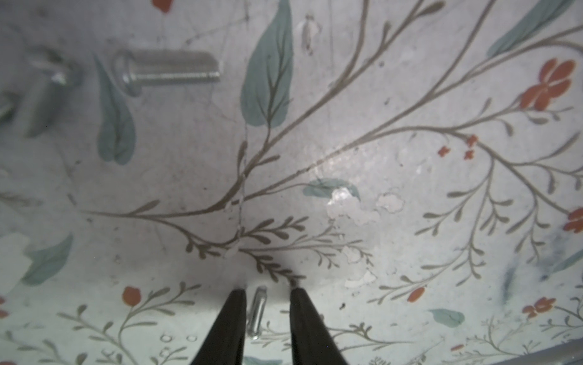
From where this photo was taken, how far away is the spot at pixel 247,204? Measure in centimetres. 7.4 cm or so.
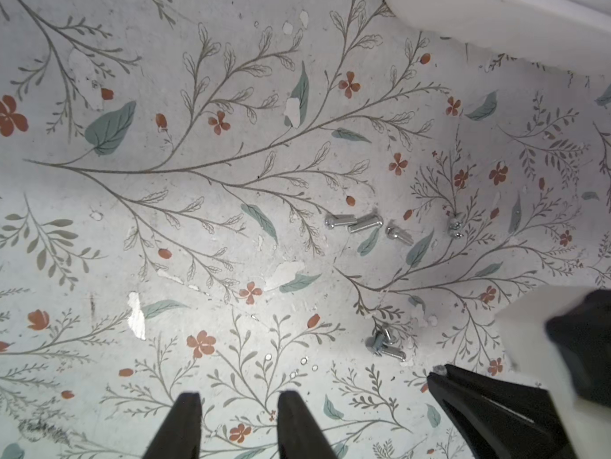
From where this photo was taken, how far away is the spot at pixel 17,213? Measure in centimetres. 13.1 cm or so.
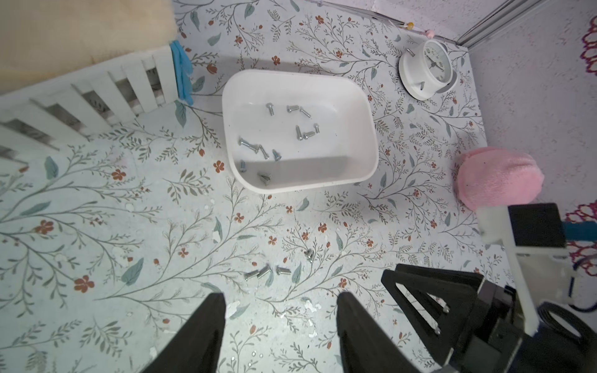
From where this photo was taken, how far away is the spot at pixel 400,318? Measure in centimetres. 6.8 cm or so.
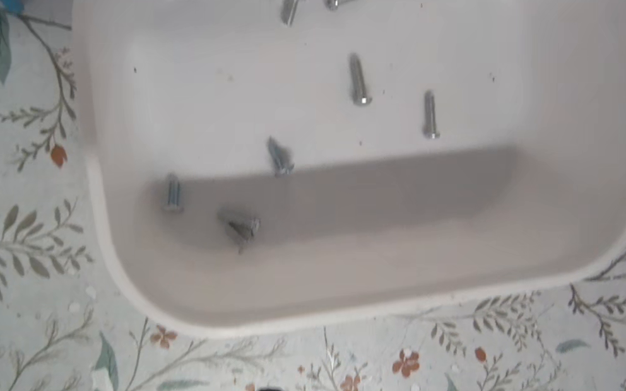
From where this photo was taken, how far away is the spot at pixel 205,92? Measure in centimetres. 20.9 cm or so.
